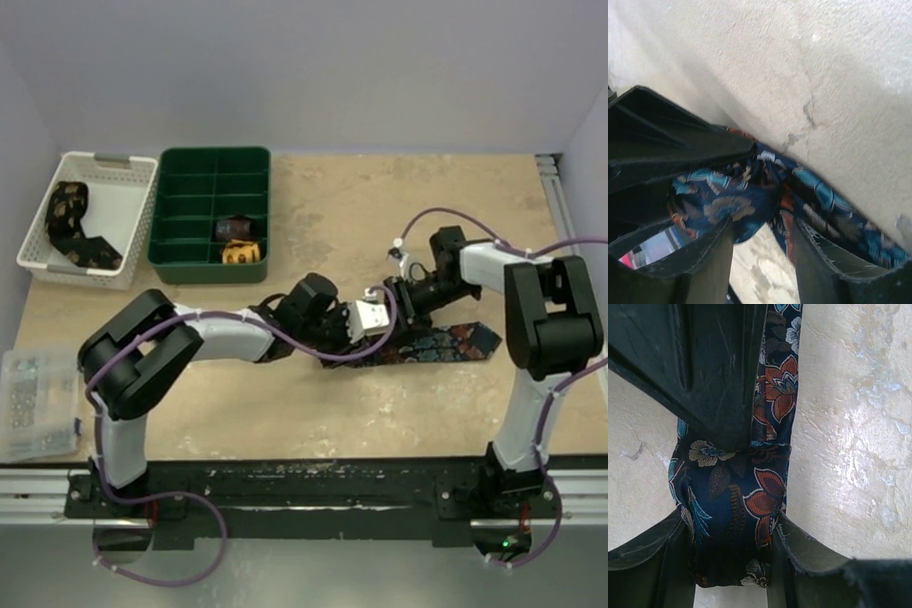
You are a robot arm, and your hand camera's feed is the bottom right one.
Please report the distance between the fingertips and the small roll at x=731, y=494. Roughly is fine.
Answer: 4 cm
